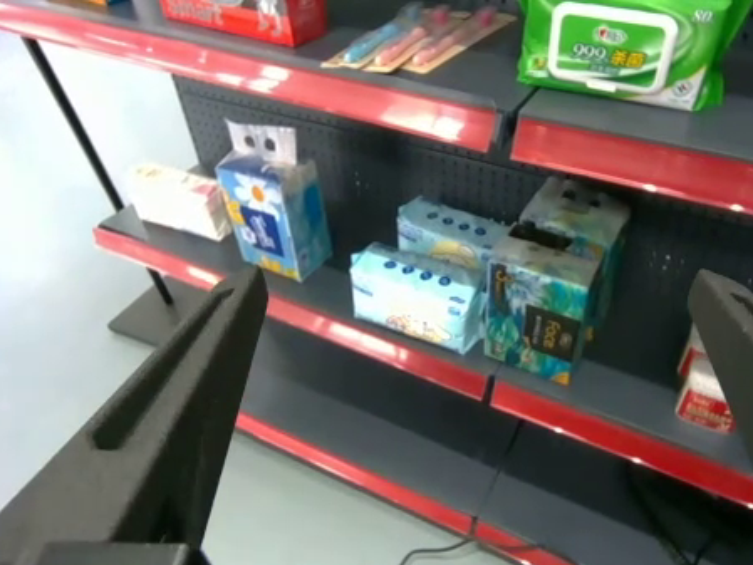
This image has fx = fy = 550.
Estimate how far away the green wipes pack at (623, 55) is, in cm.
51.7
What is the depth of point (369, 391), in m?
1.209
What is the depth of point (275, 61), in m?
0.621
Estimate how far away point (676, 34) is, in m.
0.489
